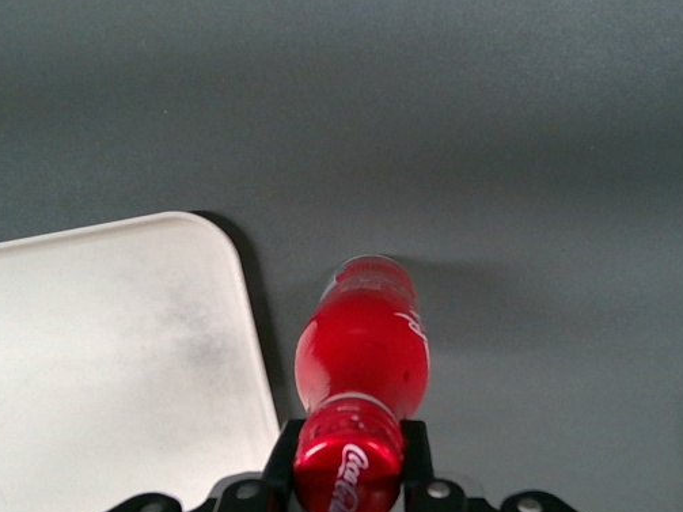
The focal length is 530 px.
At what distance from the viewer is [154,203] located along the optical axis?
0.296 meters

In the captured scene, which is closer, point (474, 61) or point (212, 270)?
point (474, 61)

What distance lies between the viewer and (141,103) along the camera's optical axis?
0.945 ft

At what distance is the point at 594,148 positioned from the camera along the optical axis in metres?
0.279

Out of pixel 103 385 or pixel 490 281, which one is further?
pixel 103 385

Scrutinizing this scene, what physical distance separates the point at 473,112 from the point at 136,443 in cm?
27.4

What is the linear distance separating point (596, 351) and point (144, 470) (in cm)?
28.1

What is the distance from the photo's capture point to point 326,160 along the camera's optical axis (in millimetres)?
288

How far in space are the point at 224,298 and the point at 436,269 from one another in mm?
121

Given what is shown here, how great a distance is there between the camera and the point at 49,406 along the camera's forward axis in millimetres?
318

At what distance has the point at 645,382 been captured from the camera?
0.976ft

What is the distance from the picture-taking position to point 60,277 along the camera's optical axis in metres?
0.305

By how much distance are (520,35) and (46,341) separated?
0.314 metres

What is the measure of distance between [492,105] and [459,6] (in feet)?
0.175

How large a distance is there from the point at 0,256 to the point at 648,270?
36.7 centimetres

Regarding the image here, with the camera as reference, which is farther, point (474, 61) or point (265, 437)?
point (265, 437)

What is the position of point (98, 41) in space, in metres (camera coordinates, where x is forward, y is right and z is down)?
(0.284, -0.126, -0.112)

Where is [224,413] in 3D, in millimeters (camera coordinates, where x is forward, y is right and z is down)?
(313, -69, 94)

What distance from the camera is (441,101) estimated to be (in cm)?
27.9

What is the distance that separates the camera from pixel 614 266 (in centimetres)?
28.8

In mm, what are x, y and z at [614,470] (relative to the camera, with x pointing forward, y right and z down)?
(307, 169, 133)
